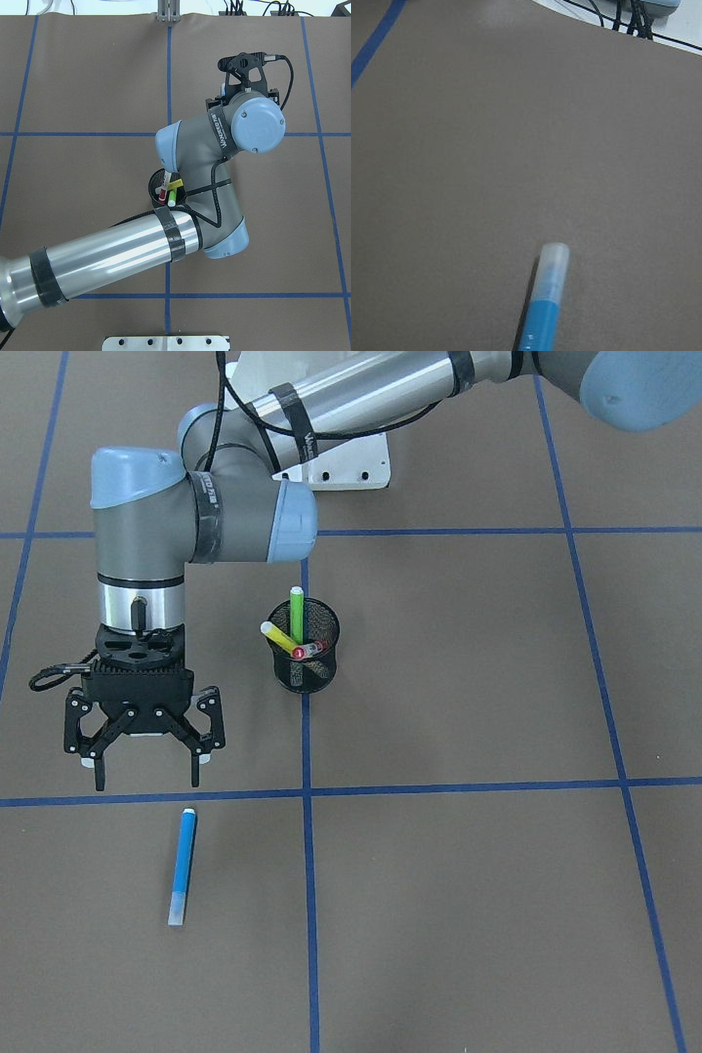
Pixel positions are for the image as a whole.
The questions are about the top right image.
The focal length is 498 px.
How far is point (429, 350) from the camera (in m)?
0.258
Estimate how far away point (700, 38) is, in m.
0.715
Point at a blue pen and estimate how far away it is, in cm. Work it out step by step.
Pixel: (535, 329)
Edges: (525, 322), (555, 329)
Apparent span = √((555 - 525)² + (329 - 322)²) = 31 px
Physical span ≈ 1.7 cm
Distance = focal length · physical span / apparent span = 498 · 1.7 / 31 = 27.3 cm
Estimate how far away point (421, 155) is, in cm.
34.2
